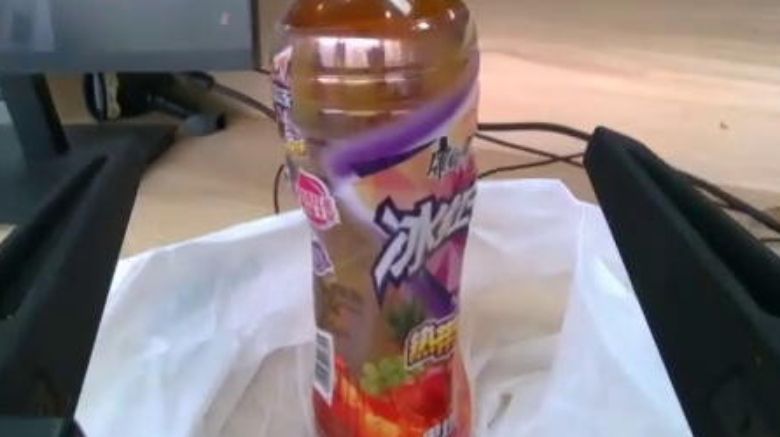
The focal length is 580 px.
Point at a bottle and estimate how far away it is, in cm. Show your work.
Pixel: (385, 172)
Edges: (287, 161), (474, 161)
Size in the image = 474 - 287 = 187 px
Physical size ~ 5.8 cm
Distance from the camera = focal length * physical size / size in the image = 580 * 5.8 / 187 = 18.0 cm
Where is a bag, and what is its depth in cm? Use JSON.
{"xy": [207, 346], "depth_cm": 25.5}
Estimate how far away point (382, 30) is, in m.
0.157
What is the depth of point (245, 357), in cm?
26.9
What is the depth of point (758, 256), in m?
0.082
